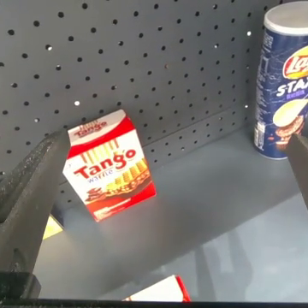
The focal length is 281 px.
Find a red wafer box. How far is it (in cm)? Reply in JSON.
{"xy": [110, 164], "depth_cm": 35.6}
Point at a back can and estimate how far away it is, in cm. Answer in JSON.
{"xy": [293, 81], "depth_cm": 34.7}
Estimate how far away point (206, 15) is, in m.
0.345
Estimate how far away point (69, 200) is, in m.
0.443
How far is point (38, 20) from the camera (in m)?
0.271
